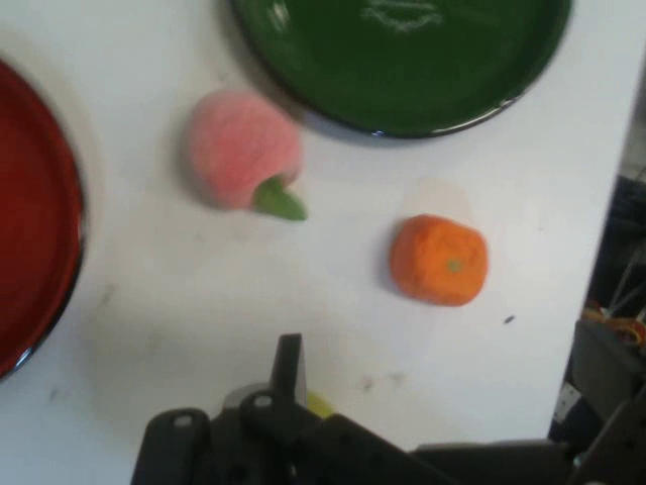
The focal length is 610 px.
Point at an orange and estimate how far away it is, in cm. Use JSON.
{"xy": [439, 259], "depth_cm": 35.9}
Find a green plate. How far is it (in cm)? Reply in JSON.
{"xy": [404, 71], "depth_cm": 41.4}
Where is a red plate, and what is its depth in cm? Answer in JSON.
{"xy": [30, 221], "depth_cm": 39.3}
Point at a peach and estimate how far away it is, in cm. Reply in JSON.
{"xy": [243, 151], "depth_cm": 34.7}
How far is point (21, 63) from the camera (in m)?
0.401
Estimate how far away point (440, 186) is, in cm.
41.7
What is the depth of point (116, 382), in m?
0.398
